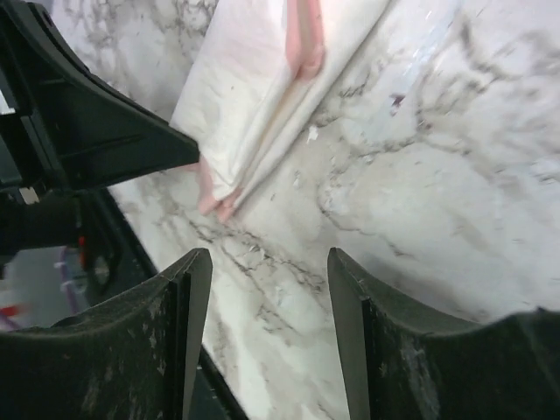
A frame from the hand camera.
<question>What depth does the camera see the surface at column 392, row 124 at?</question>
<answer>15.0 cm</answer>
<question>Find the distance between the surface at column 394, row 388 and the camera.</question>
<answer>6.2 cm</answer>
<question>Distance, the surface at column 394, row 388 to the surface at column 48, row 60?</question>
<answer>20.3 cm</answer>
<question>What's the depth of the surface at column 134, row 89 in this frame?</question>
<answer>31.1 cm</answer>
<question>Let me check the distance from the surface at column 247, row 26 to the surface at column 150, row 137.</question>
<answer>8.7 cm</answer>
<question>I need to know if the surface at column 150, row 137 is closer than 8 cm to the camera. (Y/N)</question>
<answer>N</answer>
